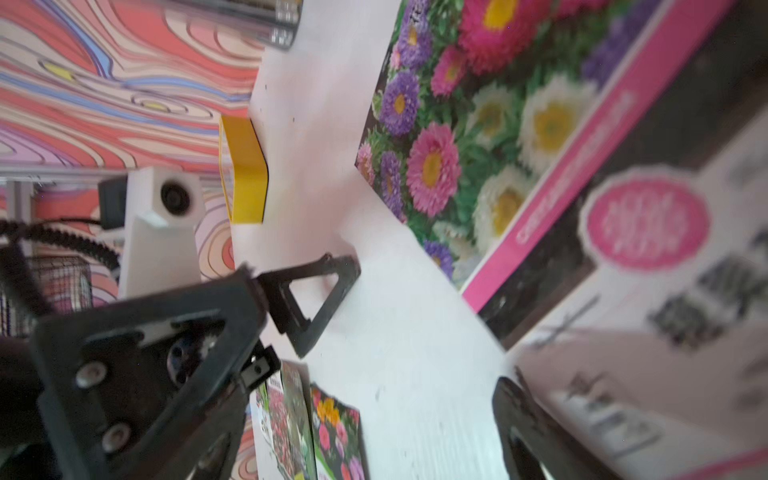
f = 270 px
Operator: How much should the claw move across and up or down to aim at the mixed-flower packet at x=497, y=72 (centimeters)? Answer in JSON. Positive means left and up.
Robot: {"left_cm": -4.6, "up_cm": 9.5}
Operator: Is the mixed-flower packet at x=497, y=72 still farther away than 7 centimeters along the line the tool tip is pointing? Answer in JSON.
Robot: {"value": false}
